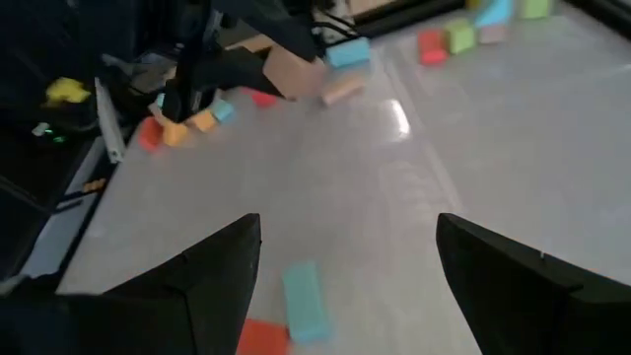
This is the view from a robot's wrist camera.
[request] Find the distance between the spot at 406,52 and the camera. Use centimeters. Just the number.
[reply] 47.6
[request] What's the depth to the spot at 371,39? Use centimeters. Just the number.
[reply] 52.3
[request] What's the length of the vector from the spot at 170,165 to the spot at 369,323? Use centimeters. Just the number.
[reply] 38.3
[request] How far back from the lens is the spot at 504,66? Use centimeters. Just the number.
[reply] 39.1
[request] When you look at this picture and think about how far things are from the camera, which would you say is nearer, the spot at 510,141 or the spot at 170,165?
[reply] spot at 510,141
